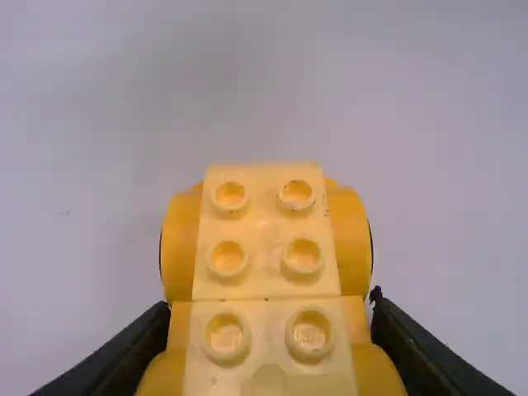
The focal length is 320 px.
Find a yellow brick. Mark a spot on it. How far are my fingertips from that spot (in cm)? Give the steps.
Where the fingertips would meet: at (272, 318), depth ~ 9.5 cm
Yellow brick: at (266, 238), depth ~ 6.9 cm
Forward = object depth - fingertip depth = 6.9 - 9.5 = -2.6 cm
Right of the fingertips ~ -0.1 cm
Down from the fingertips ~ -2.6 cm
Total distance = sqrt(forward**2 + right**2 + down**2) = sqrt((-2.6)**2 + (-0.1)**2 + (-2.6)**2) = 3.7 cm
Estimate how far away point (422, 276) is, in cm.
11.3
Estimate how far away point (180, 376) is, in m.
0.064
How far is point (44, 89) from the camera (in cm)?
19.0
